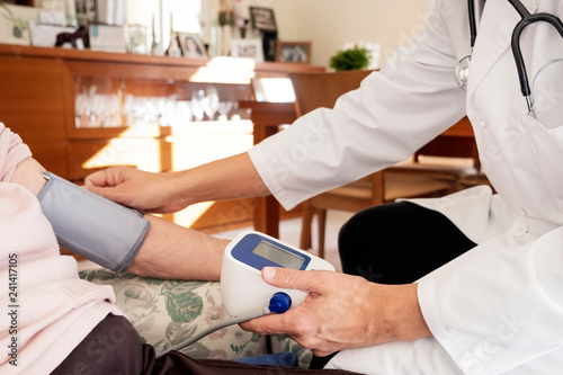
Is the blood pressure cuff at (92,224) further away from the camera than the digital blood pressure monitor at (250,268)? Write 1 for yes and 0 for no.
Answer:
1
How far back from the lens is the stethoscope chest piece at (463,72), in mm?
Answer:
Around 1173 mm.
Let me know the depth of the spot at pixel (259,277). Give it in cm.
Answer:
Around 99.7 cm.
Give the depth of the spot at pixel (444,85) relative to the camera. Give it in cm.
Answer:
Around 128.4 cm.
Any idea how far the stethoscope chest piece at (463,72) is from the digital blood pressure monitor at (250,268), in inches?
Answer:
Around 17.0 in.
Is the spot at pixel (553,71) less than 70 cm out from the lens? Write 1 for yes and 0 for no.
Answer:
0
